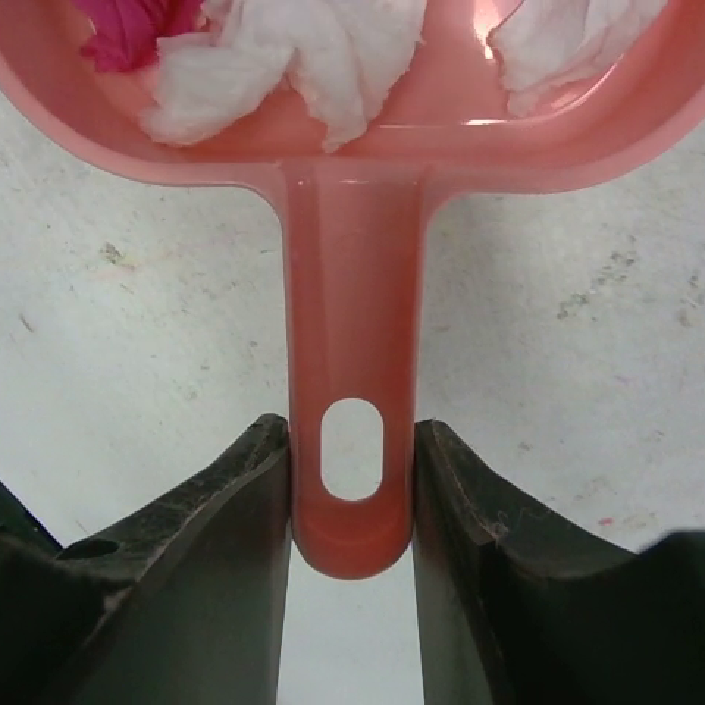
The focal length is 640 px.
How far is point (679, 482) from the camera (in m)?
0.239
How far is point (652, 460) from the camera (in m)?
0.234
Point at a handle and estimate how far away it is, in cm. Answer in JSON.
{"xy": [353, 212], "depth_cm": 11.6}
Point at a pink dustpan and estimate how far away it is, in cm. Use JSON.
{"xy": [444, 147], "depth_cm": 13.2}
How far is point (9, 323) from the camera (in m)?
0.209
